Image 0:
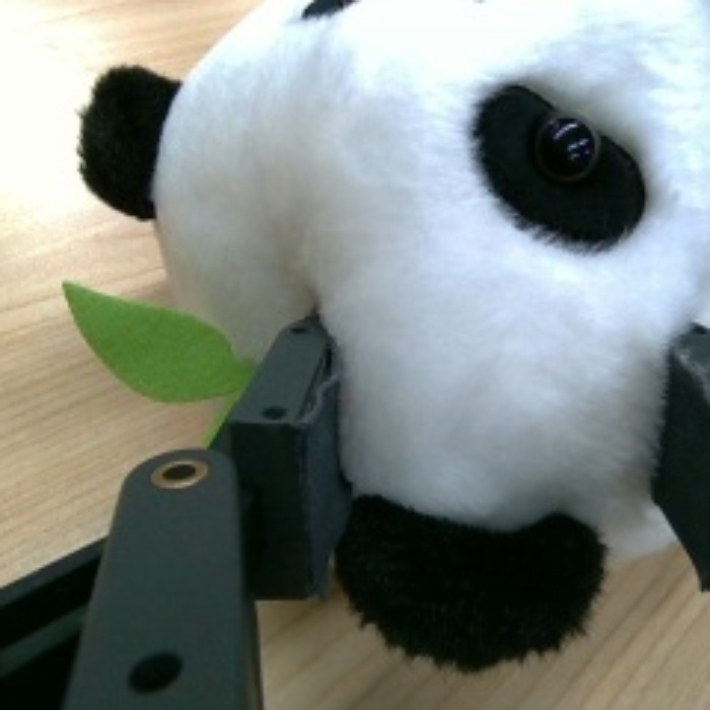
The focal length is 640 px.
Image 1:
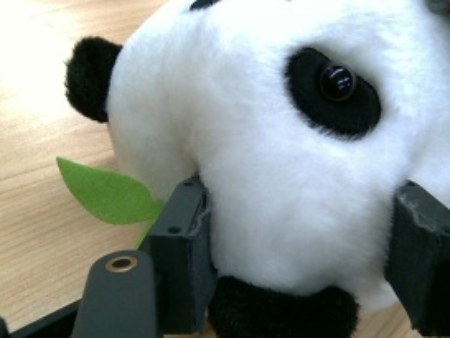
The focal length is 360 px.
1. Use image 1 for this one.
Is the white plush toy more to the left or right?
right
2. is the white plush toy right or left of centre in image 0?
right
